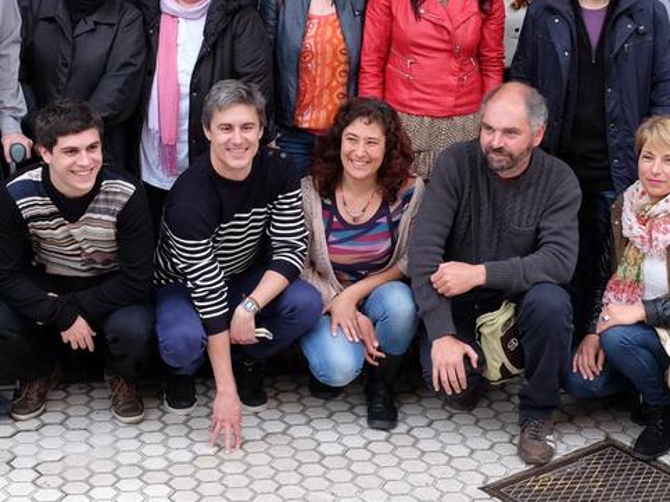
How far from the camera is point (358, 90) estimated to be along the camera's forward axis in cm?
582

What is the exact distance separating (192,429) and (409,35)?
178 cm

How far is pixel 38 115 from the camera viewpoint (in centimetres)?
526

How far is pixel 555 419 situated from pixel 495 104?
4.44 ft

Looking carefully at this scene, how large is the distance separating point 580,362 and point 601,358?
0.09m

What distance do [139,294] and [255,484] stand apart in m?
0.85

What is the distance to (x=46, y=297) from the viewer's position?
5261mm

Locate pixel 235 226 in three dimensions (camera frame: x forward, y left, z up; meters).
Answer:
(5.32, 0.38, 0.09)

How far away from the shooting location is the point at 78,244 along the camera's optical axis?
17.2 feet

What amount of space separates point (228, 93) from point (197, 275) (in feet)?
2.30

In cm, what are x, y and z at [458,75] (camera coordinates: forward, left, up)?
(570, -50, 72)

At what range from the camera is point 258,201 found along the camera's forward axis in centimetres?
534

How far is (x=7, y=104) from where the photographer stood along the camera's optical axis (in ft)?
17.7

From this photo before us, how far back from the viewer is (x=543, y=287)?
520 centimetres

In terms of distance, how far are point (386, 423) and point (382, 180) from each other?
945mm

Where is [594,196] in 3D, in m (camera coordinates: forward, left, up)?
(5.76, -1.06, 0.23)

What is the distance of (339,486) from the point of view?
505cm

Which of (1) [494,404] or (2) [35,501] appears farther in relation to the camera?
(1) [494,404]

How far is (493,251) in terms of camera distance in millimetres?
5317
